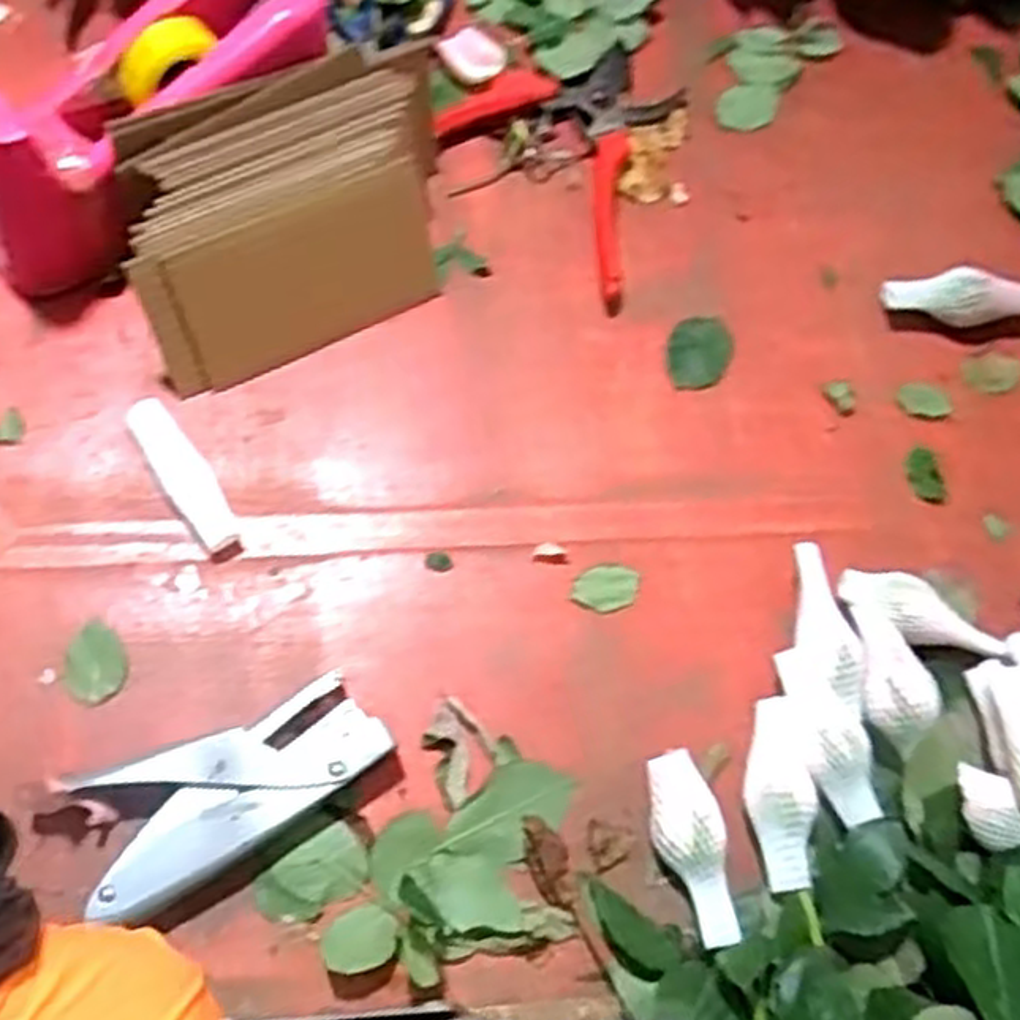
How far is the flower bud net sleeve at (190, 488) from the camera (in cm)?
56.2
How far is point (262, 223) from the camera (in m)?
0.537
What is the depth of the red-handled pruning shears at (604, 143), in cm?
65.3
